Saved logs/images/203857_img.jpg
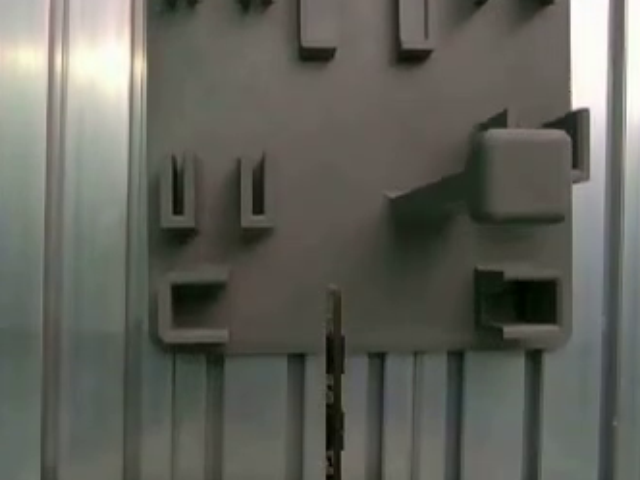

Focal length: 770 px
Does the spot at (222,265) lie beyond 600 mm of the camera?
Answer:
no
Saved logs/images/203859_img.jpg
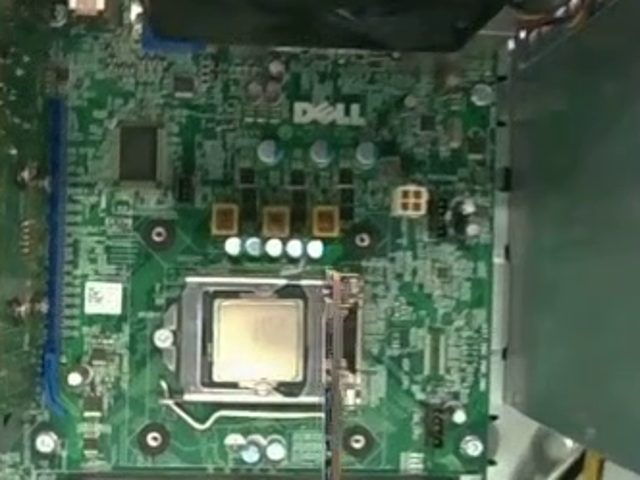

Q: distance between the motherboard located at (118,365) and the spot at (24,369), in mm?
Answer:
44 mm
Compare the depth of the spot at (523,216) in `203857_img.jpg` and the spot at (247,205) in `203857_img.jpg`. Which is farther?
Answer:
the spot at (247,205) in `203857_img.jpg`
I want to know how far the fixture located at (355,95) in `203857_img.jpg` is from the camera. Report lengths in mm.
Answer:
373 mm
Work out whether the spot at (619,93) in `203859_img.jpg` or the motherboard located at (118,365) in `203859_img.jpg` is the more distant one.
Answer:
the motherboard located at (118,365) in `203859_img.jpg`
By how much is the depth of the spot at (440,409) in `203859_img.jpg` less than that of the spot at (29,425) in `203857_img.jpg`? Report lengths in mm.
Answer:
70 mm
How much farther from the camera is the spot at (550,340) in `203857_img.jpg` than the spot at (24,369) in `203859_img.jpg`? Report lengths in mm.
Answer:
145 mm
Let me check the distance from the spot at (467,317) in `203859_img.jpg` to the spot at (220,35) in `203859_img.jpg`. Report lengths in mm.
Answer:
138 mm
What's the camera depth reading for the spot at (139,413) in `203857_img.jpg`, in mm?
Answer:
363 mm
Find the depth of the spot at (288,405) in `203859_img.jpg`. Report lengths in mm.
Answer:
277 mm
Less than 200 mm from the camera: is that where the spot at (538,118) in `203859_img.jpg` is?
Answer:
no
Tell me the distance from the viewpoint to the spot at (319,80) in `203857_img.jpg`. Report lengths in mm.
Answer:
372 mm
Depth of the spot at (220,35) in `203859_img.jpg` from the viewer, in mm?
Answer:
228 mm
